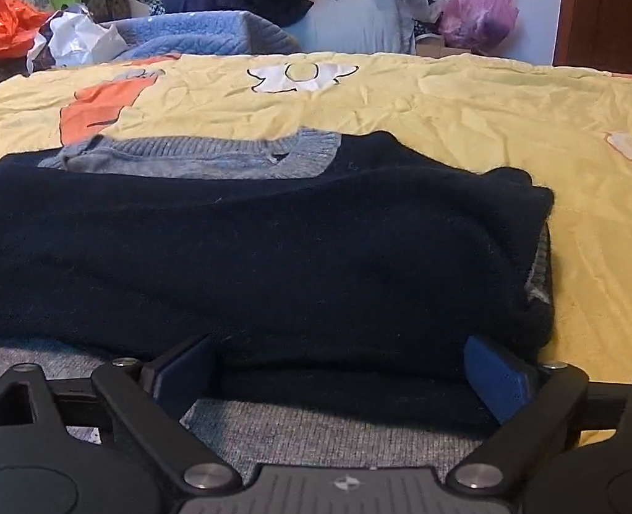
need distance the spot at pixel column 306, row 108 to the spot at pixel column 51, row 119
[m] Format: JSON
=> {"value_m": 0.238}
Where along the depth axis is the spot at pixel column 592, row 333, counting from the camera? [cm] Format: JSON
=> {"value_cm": 15.3}
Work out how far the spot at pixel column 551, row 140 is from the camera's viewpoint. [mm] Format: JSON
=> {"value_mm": 278}
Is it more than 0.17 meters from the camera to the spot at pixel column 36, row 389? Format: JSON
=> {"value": false}
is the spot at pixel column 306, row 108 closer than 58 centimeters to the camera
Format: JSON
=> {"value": true}
